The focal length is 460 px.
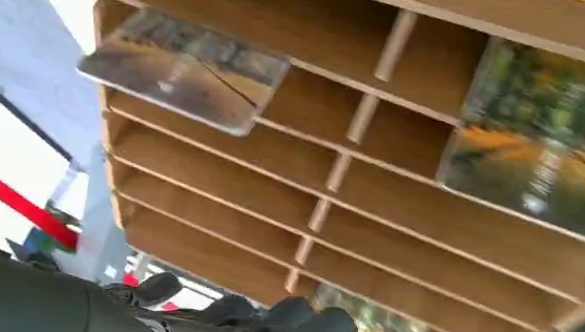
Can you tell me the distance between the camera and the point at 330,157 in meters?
0.19

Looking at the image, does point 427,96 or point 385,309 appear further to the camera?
point 385,309

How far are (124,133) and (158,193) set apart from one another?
3.5 centimetres

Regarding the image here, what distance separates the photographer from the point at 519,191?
0.467 feet

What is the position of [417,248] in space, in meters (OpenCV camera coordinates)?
(0.053, 0.036, 0.203)

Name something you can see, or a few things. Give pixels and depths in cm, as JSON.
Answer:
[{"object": "rack", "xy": [228, 230], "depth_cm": 22.2}]

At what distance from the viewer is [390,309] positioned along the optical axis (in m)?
0.21

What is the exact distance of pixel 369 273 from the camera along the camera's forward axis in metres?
0.21

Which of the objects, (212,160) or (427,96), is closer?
(427,96)

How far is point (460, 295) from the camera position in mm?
194

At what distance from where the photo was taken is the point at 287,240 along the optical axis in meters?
0.22

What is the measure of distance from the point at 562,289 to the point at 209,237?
0.16 meters

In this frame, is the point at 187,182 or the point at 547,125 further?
the point at 187,182

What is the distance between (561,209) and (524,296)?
0.234 ft

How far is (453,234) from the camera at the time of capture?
0.18 m

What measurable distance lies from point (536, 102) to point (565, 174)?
2.3cm

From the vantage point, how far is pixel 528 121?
0.15 m

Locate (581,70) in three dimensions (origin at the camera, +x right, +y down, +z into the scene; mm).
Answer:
(85, -28, 148)
